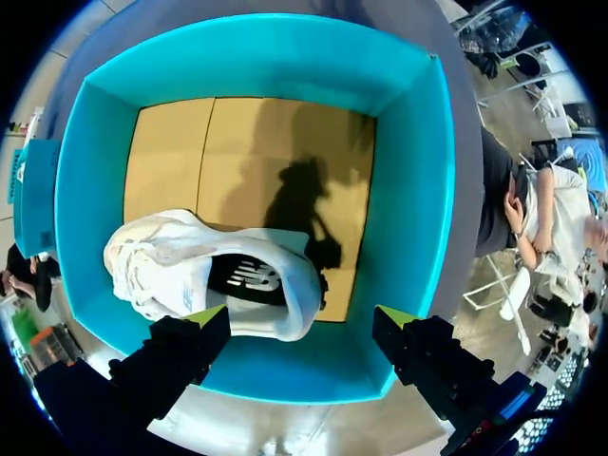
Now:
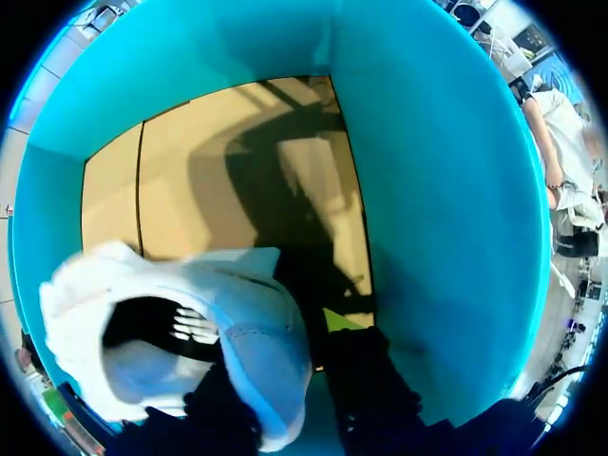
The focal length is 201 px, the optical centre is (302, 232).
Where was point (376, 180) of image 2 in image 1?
[379, 210]
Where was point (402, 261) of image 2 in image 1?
[378, 262]
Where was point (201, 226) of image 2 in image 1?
[256, 201]
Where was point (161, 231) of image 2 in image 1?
[219, 195]
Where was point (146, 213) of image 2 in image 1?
[208, 177]
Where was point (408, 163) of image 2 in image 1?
[397, 214]
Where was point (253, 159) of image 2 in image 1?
[304, 165]
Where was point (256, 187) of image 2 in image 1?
[302, 186]
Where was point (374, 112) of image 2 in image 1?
[393, 172]
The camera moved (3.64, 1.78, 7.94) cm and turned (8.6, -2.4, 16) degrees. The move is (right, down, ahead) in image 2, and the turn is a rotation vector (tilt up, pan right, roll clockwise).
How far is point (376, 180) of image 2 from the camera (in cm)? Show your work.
Same point in image 1: (379, 210)
Lens distortion: too large to triangulate
Depth ≈ 12.3 cm
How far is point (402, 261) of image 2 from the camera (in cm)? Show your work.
Same point in image 1: (378, 262)
Lens distortion: too large to triangulate
Depth ≈ 10.5 cm
